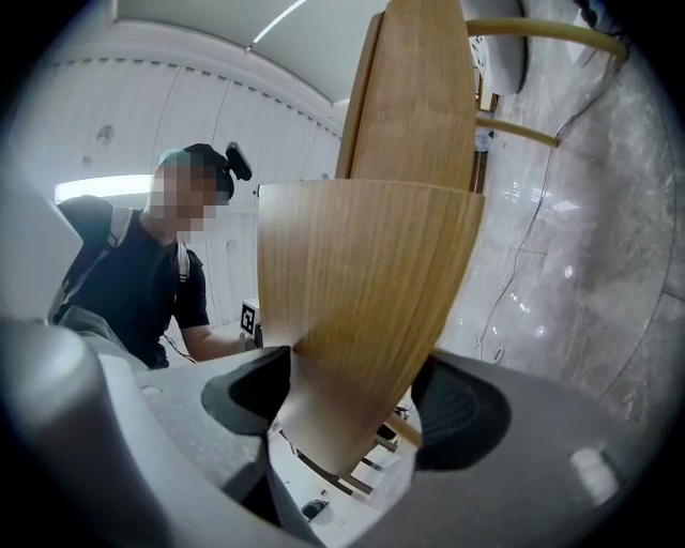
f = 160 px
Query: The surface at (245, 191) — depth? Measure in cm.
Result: 205.5 cm, roughly.
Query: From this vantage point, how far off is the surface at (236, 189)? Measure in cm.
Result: 193.5 cm or so.
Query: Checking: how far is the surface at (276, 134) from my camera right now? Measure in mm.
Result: Roughly 2065 mm from the viewpoint.
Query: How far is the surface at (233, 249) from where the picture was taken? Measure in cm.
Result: Approximately 220.4 cm.
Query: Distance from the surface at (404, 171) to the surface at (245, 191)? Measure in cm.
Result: Straight line: 270.9 cm.
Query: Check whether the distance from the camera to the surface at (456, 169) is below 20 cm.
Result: Yes.
